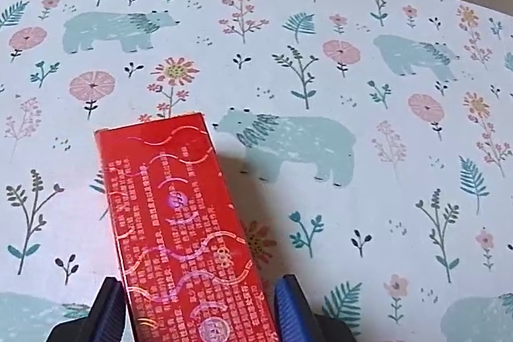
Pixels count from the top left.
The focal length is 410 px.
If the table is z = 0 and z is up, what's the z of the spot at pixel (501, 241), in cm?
0.0 cm.

